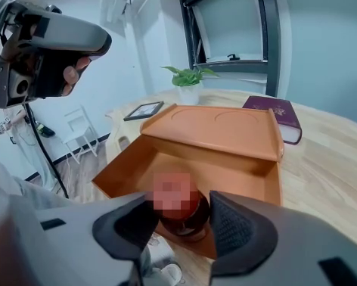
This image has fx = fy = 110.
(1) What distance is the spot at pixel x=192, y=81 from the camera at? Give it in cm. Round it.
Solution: 44
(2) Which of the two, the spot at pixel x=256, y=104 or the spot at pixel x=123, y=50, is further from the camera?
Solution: spot at pixel x=123, y=50
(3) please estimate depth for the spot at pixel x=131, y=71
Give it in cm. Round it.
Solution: 170
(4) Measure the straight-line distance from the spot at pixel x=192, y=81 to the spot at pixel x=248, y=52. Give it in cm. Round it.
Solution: 92
